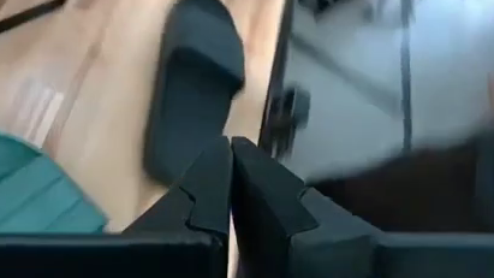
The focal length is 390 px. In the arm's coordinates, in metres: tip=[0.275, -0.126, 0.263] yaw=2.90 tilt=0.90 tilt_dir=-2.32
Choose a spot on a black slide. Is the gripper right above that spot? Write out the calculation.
Black slide: pixel (200, 77)
Going straight down, the gripper lands at: (59, 218)
Error right in the image ~ 0.120 m
Error up in the image ~ 0.143 m
Image right, in the arm's axes = (cos(yaw), sin(yaw)) = (cos(2.90), sin(2.90)) = (-0.971, 0.239)
Image up, in the arm's axes = (-sin(yaw), cos(yaw)) = (-0.239, -0.971)
Move = error right * image right + error up * image up = 0.120 * (-0.971, 0.239) + 0.143 * (-0.239, -0.971) = (-0.151, -0.110) m
Target = tip + move = (0.275, -0.126) + (-0.151, -0.110) = (0.124, -0.236) m
Length of the move = sqrt((-0.151)**2 + (-0.110)**2) = 0.187 m
Lined up (within 0.02 m)? 0.187 >= 0.02, so no
